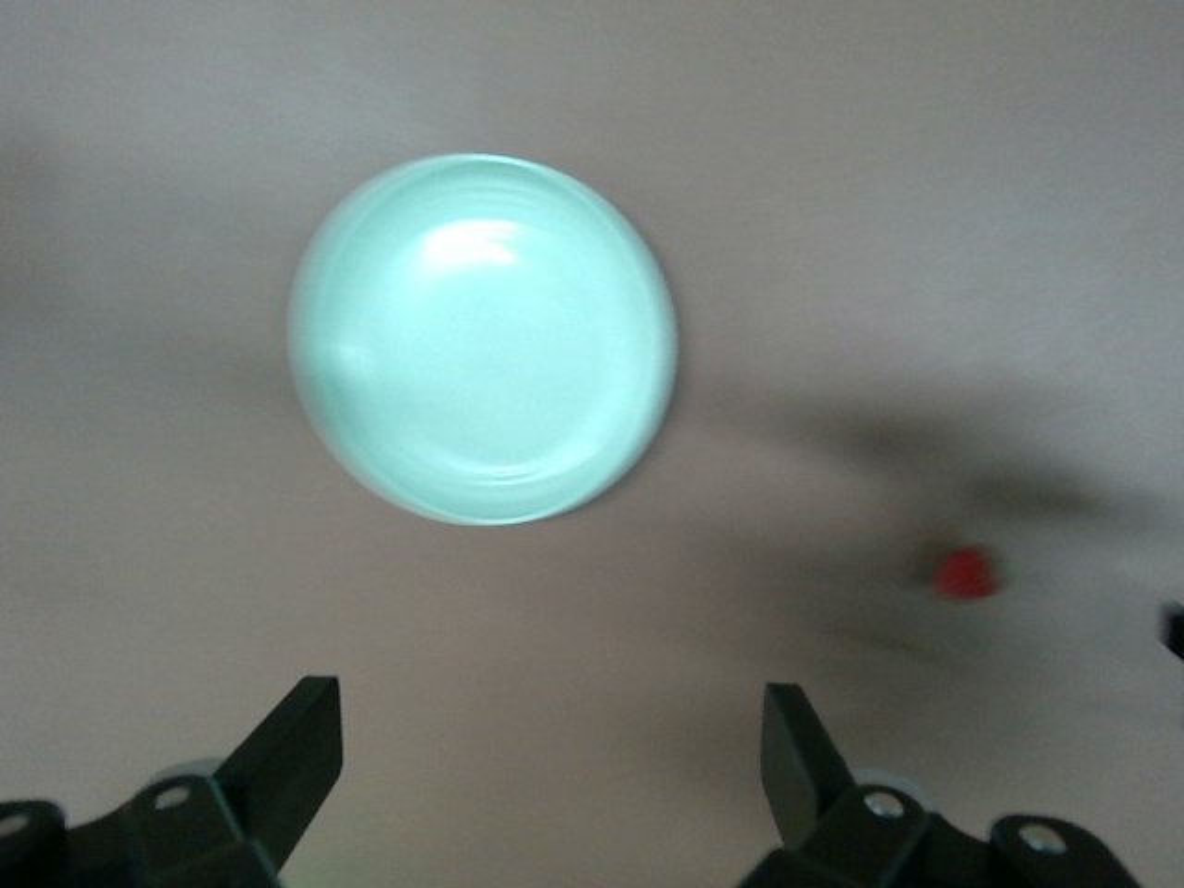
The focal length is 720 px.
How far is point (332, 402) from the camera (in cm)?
40.3
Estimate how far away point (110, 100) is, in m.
0.391
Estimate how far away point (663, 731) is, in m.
0.463
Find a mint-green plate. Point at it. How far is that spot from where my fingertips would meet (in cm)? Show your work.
Where the fingertips would meet: at (552, 723), depth ≈ 16.4 cm
Mint-green plate: at (483, 319), depth ≈ 40.2 cm
Forward = object depth − fingertip depth = 40.2 − 16.4 = 23.8 cm
Right of the fingertips ≈ -5.4 cm
Down from the fingertips ≈ -13.7 cm
Distance = √(forward² + right² + down²) = √(23.8² + (-5.4)² + (-13.7)²) = 28.0 cm
